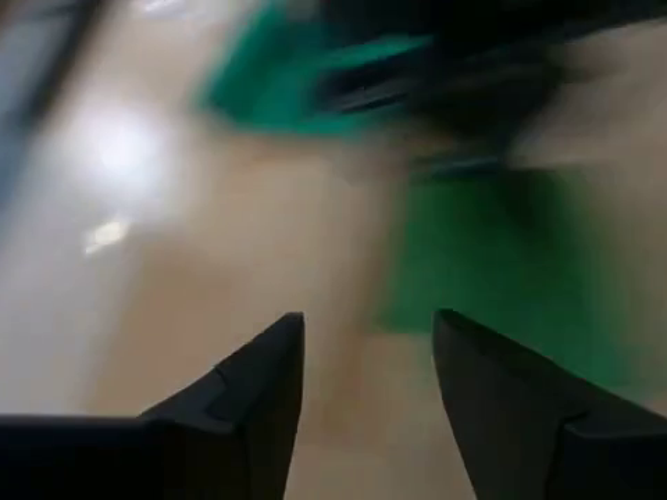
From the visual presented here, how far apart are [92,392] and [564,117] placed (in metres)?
0.35

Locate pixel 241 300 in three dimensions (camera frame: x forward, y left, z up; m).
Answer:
(0.296, 0.061, -0.033)

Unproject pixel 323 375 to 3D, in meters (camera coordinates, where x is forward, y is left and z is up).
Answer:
(0.257, 0.006, -0.072)

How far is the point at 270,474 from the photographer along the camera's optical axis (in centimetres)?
7.2

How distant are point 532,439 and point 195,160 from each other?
0.34m

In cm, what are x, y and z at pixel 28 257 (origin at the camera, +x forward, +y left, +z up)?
(38.9, 27.0, -0.7)

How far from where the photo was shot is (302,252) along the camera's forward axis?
293 mm

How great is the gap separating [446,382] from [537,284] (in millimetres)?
163

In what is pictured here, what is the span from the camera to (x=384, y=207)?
0.28 m

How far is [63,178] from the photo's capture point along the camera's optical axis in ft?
1.36

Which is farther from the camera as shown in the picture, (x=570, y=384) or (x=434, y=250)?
(x=434, y=250)

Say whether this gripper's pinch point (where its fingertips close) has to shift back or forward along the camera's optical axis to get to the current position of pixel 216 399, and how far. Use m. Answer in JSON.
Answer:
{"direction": "back", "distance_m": 0.046}

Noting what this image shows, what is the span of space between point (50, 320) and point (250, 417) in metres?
0.36

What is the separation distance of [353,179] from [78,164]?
0.28 meters

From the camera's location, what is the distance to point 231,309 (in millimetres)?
295

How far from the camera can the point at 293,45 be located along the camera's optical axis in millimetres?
363

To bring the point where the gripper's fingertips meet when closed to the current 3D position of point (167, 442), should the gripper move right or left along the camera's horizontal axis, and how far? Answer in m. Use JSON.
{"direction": "left", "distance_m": 0.021}

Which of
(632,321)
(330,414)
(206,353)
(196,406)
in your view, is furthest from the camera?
(206,353)

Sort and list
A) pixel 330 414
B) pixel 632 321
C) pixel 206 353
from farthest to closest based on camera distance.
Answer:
pixel 206 353, pixel 330 414, pixel 632 321

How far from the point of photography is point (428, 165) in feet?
0.94

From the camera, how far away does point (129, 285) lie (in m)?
0.33

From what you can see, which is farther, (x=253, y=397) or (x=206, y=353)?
(x=206, y=353)

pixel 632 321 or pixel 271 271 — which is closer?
pixel 632 321

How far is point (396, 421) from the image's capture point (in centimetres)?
23.4

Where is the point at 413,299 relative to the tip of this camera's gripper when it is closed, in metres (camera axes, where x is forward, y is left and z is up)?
(0.146, -0.038, -0.008)

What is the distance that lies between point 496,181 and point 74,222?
0.34 metres

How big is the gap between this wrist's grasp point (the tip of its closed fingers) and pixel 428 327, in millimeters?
146
